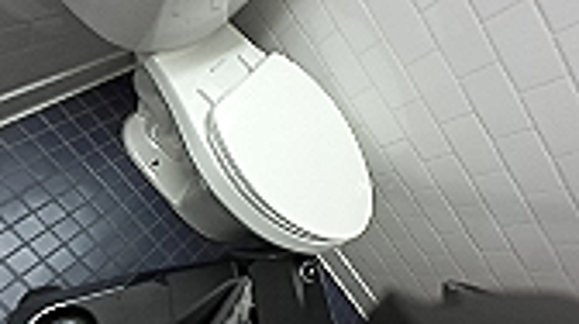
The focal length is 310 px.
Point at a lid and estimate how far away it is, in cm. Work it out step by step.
Position in the image: (280, 132)
Endpoints: (237, 91), (363, 228)
Apparent size = √((363 − 237)² + (228 − 91)²) = 186 px
True size ≈ 41.7 cm
Depth = focal length × true size / apparent size = 310 × 41.7 / 186 = 69.5 cm
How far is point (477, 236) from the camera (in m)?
0.806
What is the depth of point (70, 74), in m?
0.871
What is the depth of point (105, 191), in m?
0.846
